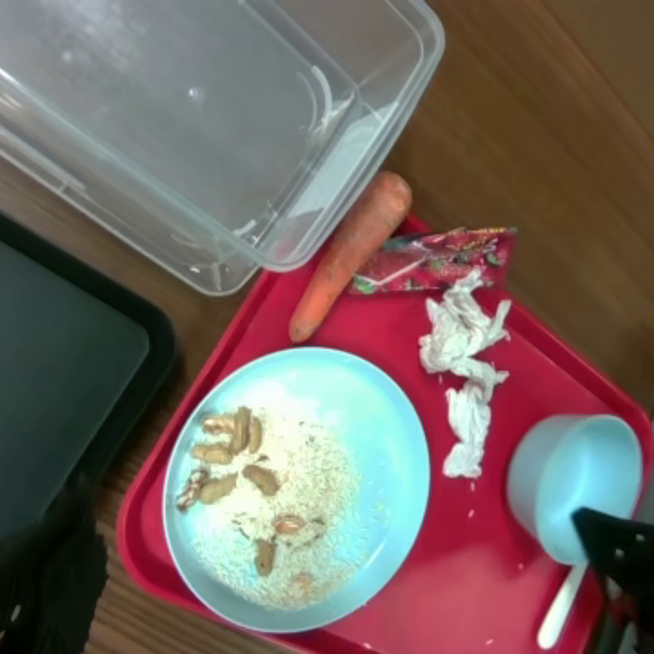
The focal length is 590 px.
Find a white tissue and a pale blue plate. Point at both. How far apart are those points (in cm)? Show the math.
White tissue: pixel (465, 329), depth ≈ 44.9 cm
Pale blue plate: pixel (329, 378), depth ≈ 40.6 cm
Difference in the image plane ≈ 10.5 cm
Depth difference = 44.9 − 40.6 = 4.3 cm
Total distance = √(difference in the image plane² + depth difference²) = √(10.5² + 4.3²) = 11.3 cm
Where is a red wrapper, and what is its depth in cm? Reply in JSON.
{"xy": [422, 262], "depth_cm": 43.6}
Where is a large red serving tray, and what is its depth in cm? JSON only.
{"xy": [465, 598], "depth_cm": 46.6}
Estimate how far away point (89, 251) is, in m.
0.343
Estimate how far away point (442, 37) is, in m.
0.343
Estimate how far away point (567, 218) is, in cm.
53.4
